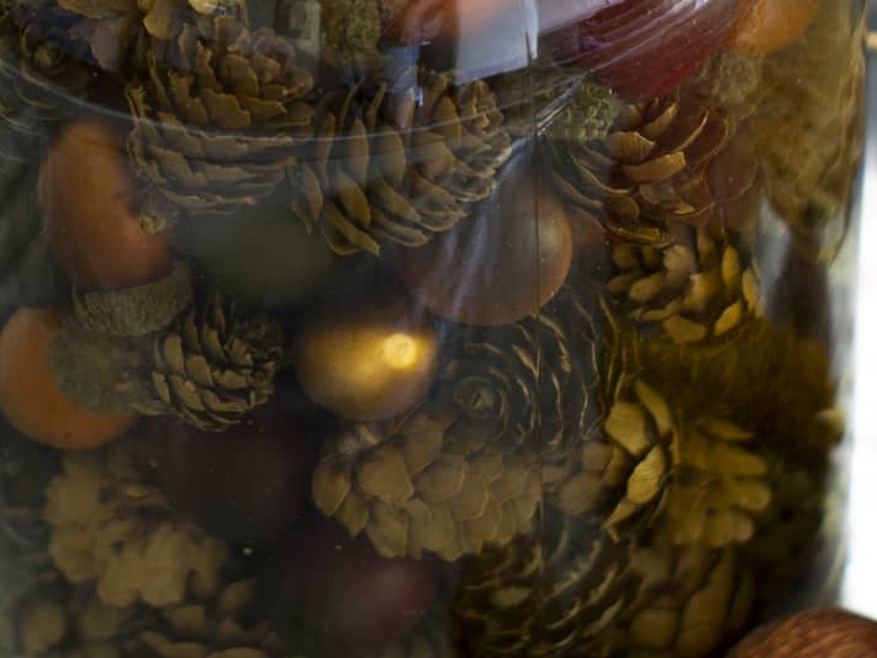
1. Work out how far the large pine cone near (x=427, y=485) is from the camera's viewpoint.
68.1cm.
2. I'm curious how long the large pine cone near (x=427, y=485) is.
4.2cm end to end.
